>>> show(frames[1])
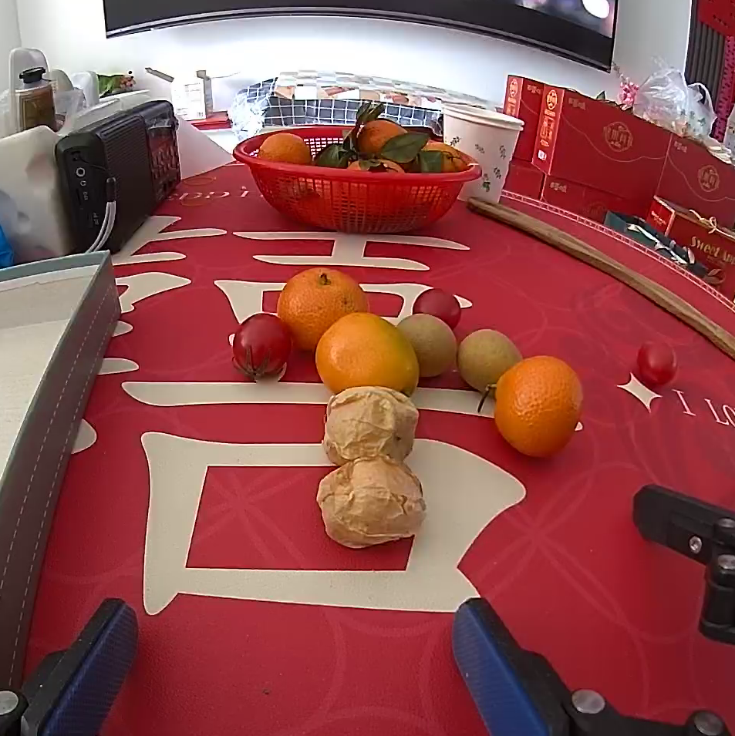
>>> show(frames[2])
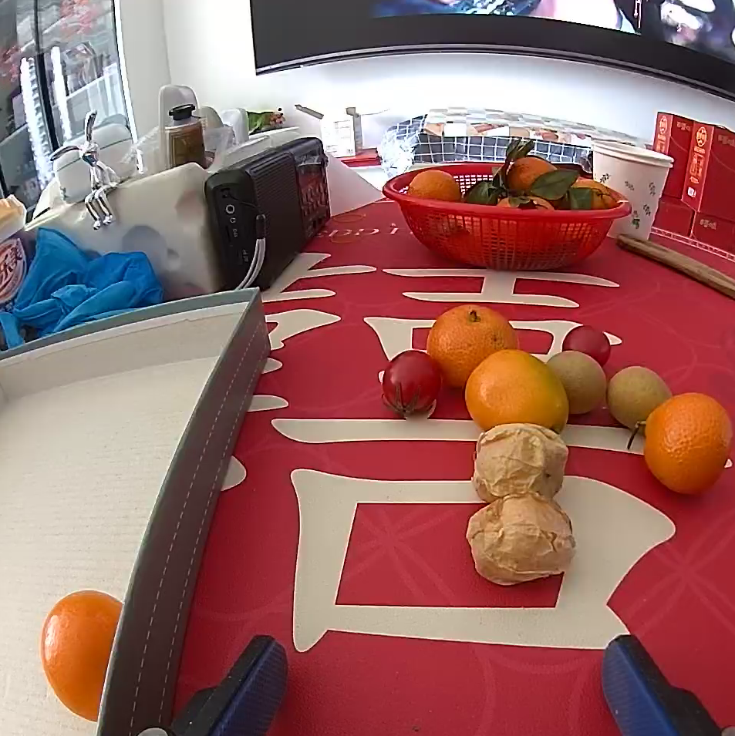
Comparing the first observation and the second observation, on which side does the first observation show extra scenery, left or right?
Right

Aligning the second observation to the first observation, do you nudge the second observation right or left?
Left

